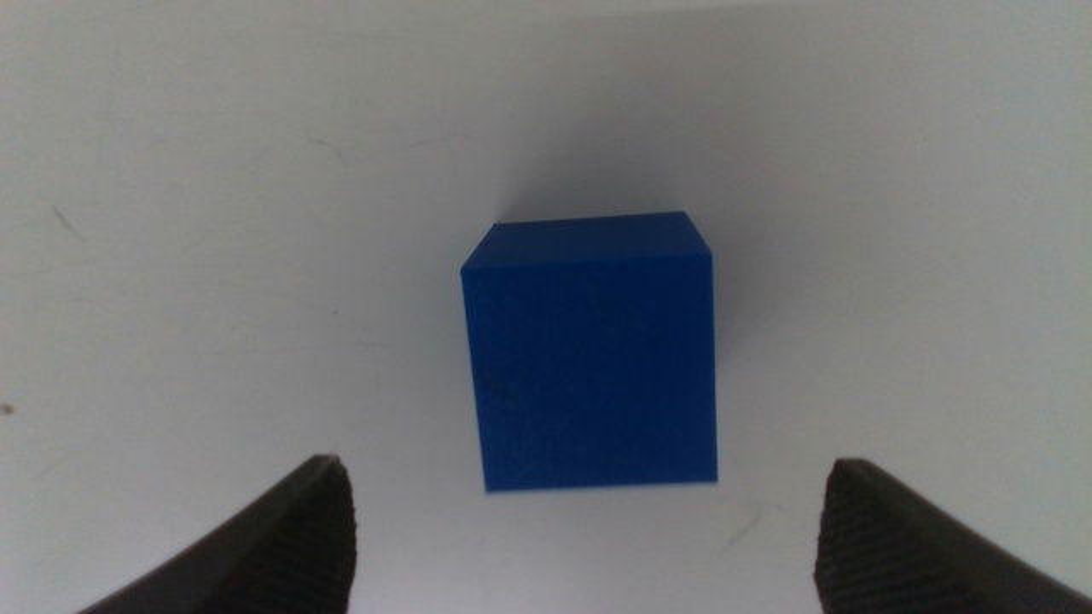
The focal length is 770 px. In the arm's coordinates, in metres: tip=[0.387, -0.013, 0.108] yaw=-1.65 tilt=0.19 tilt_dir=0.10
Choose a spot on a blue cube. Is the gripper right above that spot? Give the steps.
Blue cube: pixel (586, 289)
Where the gripper would land: (580, 442)
Error right in the picture ~ 0.001 m
Error up in the picture ~ 0.031 m
Picture right, in the arm's axes = (cos(yaw), sin(yaw)) = (cos(-1.65), sin(-1.65)) = (-0.079, -0.997)
Picture up, in the arm's axes = (-sin(yaw), cos(yaw)) = (0.997, -0.079)
Move = error right * picture right + error up * picture up = 0.001 * (-0.079, -0.997) + 0.031 * (0.997, -0.079) = (0.031, -0.003) m
Goal = tip + move = (0.387, -0.013) + (0.031, -0.003) = (0.418, -0.016) m
Length of the move = sqrt(0.031**2 + (-0.003)**2) = 0.031 m
Lined up (within 0.02 m)? 0.031 >= 0.02, so no
